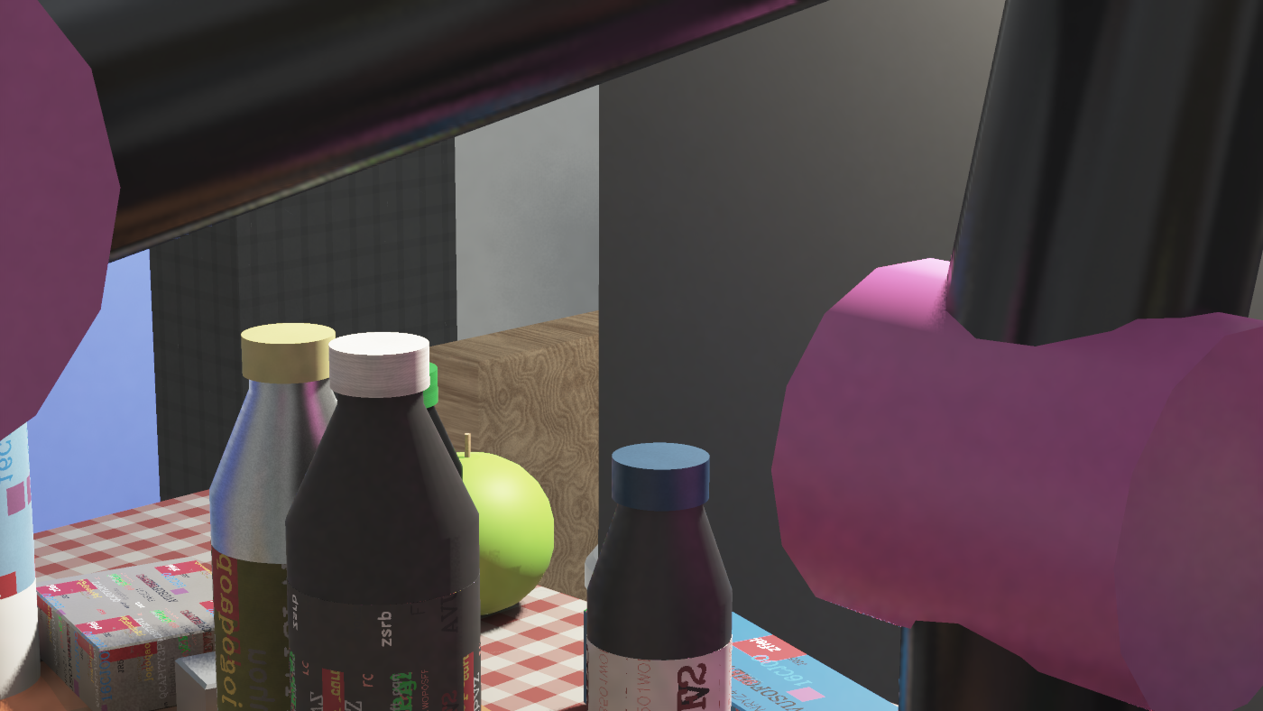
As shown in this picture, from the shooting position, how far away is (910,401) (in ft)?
2.051

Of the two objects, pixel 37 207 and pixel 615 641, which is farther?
pixel 615 641

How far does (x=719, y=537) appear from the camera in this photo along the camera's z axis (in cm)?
134.4

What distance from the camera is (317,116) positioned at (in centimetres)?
48.2

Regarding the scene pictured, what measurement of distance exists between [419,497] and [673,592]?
0.269ft

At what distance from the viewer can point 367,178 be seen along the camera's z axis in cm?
307.7

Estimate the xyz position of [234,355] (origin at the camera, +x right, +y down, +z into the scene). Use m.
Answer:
(-0.506, -0.001, 2.986)

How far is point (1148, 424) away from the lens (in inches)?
22.71

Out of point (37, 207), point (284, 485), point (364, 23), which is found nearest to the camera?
point (37, 207)

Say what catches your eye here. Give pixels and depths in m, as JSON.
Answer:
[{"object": "bottle", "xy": [659, 590], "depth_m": 0.707}]

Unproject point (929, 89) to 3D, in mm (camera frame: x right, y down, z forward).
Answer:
(151, -135, 1189)

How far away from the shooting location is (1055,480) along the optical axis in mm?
588

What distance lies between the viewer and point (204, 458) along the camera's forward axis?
10.073 ft

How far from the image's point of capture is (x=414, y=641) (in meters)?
0.697

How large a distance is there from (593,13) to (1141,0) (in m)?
0.170

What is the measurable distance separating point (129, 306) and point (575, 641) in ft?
1.236

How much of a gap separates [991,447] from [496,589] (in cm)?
40.7

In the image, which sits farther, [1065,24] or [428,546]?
[428,546]
